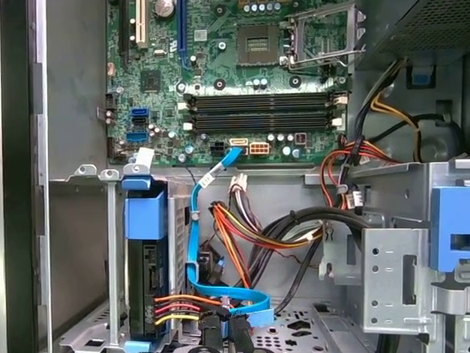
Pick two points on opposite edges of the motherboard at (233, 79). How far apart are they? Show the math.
Physical span ≈ 24.8 cm
Endpoints: (107, 79), (348, 79)
Span in pixels = 348 − 107 = 241 px
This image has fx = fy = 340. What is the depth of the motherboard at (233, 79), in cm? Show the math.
Depth = focal length × physical span ÷ span in pixels = 340 × 24.8 ÷ 241 = 35.0 cm
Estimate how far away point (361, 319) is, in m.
0.199
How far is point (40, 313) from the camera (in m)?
0.218
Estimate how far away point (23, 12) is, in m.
0.208
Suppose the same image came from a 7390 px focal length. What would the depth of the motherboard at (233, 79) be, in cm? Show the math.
Depth = focal length × physical span ÷ span in pixels = 7390 × 24.8 ÷ 241 = 760.5 cm
